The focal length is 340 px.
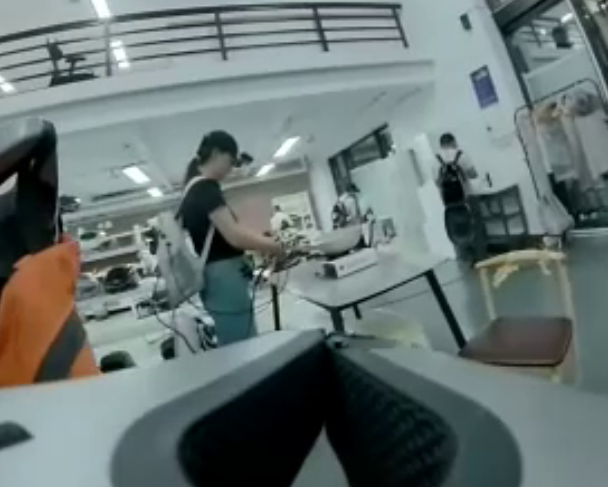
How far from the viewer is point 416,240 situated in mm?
4598

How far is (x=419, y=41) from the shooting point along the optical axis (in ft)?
12.333

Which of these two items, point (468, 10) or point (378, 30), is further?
point (378, 30)

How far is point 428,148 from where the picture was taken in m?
3.873

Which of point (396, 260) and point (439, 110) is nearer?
point (396, 260)

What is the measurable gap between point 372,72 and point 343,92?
17.83 inches

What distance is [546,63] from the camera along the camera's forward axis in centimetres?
268.0

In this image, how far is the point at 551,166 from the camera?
8.737 ft

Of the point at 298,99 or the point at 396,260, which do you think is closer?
the point at 396,260

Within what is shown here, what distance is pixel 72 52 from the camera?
3.028 meters

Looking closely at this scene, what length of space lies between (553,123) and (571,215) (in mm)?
1023

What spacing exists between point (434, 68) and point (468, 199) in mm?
1766

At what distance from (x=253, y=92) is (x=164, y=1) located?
1.734 meters

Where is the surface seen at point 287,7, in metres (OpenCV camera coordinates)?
(-0.244, -2.850, 3.451)

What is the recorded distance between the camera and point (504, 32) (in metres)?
2.882

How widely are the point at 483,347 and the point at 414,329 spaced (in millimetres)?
458

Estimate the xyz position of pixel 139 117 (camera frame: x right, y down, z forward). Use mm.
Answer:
(-1573, -1125, 2857)

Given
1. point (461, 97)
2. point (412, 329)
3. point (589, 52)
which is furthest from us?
point (461, 97)

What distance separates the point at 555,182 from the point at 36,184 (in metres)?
3.945

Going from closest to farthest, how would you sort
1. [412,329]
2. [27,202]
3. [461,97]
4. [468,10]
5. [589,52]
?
[27,202], [412,329], [589,52], [468,10], [461,97]

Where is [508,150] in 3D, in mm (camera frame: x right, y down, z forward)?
(2205, -916, 3150)

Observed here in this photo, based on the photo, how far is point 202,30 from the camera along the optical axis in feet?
10.585

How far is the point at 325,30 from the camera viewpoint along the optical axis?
11.800 feet
